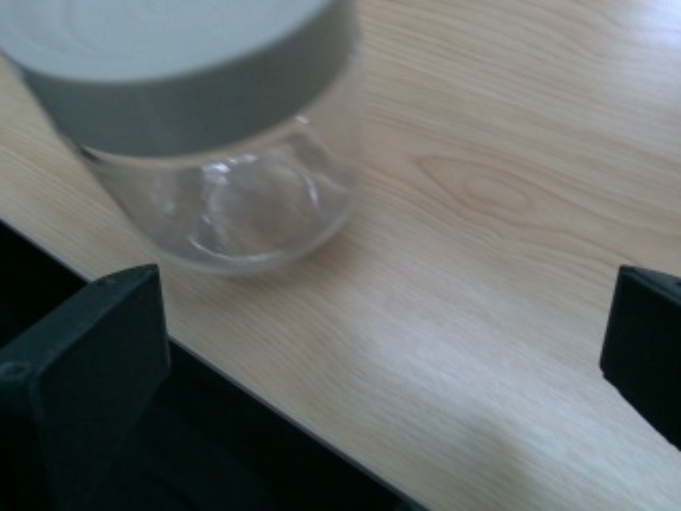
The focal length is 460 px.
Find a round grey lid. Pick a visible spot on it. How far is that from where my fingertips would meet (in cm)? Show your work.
Where the fingertips would meet: at (378, 282), depth ≈ 11.2 cm
Round grey lid: at (158, 77), depth ≈ 8.0 cm
Ahead = object depth - fingertip depth = 8.0 - 11.2 = -3.2 cm
Right of the fingertips ≈ -4.1 cm
Down from the fingertips ≈ -3.7 cm
Straight-line distance = √(ahead² + right² + down²) = √((-3.2)² + (-4.1)² + (-3.7)²) = 6.4 cm
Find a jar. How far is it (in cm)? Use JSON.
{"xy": [194, 90], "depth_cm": 8.3}
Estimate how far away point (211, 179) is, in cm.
18.0
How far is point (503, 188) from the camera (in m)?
0.171
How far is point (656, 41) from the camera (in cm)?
20.7
